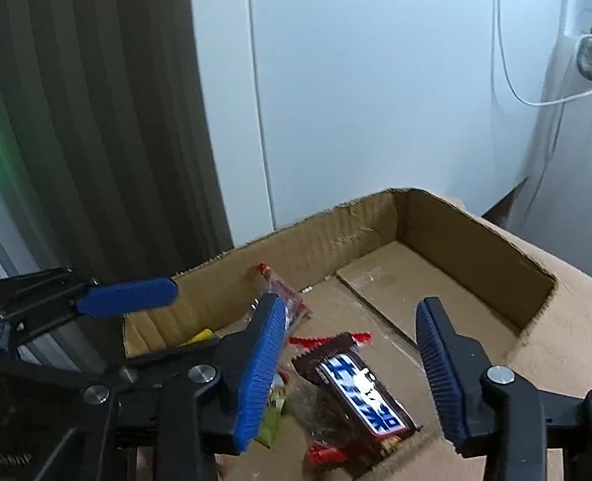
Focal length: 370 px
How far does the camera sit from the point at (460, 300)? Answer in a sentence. Its depth is about 0.270 metres.
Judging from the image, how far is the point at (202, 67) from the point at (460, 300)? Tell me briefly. roughly 0.250 metres
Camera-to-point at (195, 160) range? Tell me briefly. Approximately 0.256 metres.
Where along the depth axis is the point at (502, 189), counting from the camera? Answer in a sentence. The point at (502, 189) sits about 0.581 metres away.
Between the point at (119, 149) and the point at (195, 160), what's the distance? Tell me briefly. Roughly 0.105 metres in a straight line.
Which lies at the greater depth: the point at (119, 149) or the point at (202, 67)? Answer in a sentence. The point at (119, 149) is further.
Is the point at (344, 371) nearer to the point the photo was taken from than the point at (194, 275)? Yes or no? yes
